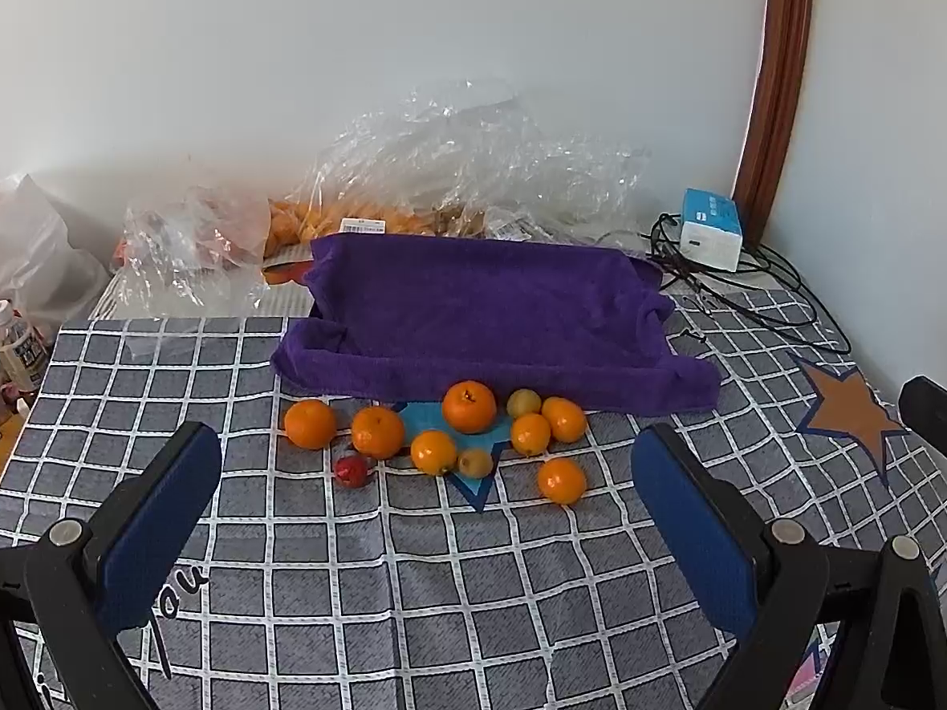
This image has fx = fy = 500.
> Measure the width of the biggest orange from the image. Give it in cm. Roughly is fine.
4 centimetres
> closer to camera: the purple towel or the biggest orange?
the biggest orange
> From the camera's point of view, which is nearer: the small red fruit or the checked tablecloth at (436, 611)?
the checked tablecloth
